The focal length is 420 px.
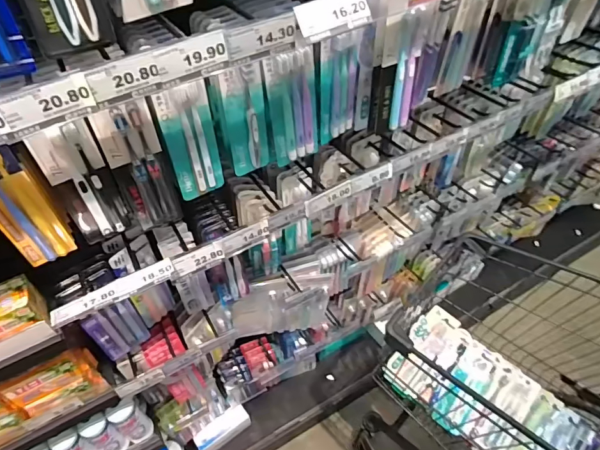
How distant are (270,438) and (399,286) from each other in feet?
2.074

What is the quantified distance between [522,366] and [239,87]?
105.1 centimetres

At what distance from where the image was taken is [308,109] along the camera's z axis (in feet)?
2.085

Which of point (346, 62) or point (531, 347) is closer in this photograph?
point (346, 62)

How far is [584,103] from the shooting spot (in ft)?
4.048

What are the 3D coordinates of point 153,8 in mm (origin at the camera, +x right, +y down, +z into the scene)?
(-159, -232, 441)

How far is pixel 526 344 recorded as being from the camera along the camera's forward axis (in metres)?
1.122

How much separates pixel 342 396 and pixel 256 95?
1116 mm

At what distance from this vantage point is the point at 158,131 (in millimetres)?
526

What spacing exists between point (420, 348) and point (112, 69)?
0.970 meters

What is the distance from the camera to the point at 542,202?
59.90 inches

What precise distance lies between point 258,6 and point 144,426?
0.898 metres

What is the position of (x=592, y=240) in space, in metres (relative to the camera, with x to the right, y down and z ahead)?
(1.256, 0.072, 1.940)

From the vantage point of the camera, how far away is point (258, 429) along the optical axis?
51.18 inches

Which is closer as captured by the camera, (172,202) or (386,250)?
(172,202)

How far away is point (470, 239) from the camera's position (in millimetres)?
1006

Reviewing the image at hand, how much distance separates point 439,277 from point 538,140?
46.8 cm

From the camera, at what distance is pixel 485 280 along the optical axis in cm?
164.1

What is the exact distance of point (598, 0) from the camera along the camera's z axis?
89.5cm

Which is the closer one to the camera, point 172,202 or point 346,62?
point 172,202

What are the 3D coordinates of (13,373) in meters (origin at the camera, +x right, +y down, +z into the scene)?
(-0.438, 0.227, 0.590)

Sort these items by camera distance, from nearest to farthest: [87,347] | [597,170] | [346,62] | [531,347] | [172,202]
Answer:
[172,202], [346,62], [87,347], [531,347], [597,170]

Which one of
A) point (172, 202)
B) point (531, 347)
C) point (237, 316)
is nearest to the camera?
point (172, 202)
